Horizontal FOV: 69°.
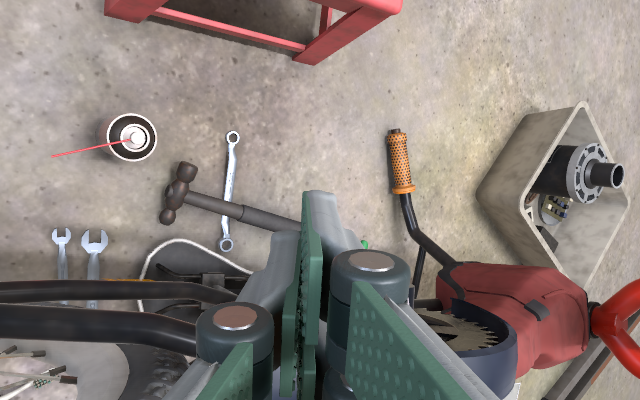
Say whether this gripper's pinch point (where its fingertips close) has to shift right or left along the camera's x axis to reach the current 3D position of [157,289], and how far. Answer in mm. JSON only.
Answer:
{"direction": "left", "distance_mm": 134}

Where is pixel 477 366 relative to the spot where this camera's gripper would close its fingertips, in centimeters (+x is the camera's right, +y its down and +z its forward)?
(9.2, 6.0, 7.9)

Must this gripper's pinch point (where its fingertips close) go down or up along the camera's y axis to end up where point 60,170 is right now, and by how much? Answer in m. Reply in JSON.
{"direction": "up", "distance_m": 0.068}

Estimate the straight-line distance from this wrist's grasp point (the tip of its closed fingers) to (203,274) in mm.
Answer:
496

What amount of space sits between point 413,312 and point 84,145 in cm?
59.7

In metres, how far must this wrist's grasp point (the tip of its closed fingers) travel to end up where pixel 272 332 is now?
0.06

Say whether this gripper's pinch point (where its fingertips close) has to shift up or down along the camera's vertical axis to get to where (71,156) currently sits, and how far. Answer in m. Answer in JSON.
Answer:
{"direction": "up", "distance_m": 0.086}

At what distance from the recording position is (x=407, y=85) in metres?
0.88

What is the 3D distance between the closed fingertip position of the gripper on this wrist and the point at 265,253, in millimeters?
597

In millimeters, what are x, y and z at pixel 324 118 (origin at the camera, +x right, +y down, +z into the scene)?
(8, -138, 787)

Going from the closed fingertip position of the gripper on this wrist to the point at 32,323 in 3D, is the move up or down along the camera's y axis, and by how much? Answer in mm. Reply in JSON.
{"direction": "down", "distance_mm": 37}

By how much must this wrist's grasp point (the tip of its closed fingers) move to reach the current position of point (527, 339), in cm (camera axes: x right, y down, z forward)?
(19.6, 9.6, 25.1)

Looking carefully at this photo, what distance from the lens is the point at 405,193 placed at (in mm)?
862

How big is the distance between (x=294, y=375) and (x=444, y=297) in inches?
19.38

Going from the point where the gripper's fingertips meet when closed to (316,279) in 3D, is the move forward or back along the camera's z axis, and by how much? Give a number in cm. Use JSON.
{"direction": "back", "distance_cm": 5.2}

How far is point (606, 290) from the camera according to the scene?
4.601 feet

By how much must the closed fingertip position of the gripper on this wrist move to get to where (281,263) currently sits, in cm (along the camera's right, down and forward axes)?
(-0.6, -1.0, -1.8)

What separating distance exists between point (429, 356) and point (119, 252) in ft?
2.08

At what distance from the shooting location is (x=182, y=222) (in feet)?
2.23

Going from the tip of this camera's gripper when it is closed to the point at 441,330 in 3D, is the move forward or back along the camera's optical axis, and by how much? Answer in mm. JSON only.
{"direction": "forward", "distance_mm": 147}
